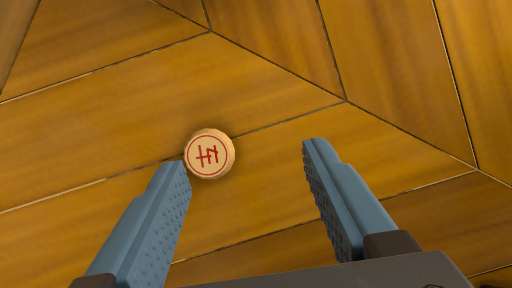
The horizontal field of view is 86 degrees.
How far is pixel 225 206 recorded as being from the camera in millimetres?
186

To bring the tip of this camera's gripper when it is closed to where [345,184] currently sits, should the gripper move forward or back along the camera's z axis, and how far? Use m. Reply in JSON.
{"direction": "back", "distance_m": 0.040}

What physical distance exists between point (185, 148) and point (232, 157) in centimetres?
3.0

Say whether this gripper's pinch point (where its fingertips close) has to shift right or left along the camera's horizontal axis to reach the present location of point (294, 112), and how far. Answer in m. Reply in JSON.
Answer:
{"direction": "right", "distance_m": 0.030}

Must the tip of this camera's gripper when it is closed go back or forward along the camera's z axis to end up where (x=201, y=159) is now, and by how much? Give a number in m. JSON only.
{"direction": "forward", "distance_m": 0.049}

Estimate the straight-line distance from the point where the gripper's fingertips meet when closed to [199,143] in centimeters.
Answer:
5.8

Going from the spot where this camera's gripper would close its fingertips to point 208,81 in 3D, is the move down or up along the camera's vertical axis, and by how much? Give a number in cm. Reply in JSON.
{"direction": "up", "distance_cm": 5.1}

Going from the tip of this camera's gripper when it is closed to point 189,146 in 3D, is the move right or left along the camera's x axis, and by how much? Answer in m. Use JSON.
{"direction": "left", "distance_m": 0.036}

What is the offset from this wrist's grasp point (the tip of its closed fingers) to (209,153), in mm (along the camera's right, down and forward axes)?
(-24, -4, 49)

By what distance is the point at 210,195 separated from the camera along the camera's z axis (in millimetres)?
186

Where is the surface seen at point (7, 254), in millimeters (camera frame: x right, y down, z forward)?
(-174, 77, 191)

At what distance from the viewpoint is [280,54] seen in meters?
0.178

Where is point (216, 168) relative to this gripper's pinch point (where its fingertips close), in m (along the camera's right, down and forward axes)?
(-0.020, 0.005, 0.049)

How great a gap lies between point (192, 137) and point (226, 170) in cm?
3.0

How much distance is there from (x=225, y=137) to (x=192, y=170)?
0.095 ft

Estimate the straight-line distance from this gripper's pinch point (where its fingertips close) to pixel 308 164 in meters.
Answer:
0.030

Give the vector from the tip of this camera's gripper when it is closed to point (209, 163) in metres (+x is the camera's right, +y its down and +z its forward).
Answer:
(-0.024, 0.002, 0.049)

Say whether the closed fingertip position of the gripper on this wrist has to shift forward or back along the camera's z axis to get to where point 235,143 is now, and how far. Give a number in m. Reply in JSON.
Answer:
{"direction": "forward", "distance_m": 0.062}

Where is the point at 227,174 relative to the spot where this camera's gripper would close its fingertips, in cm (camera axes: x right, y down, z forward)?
(-1.4, 1.0, 6.4)

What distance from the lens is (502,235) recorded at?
18.4cm
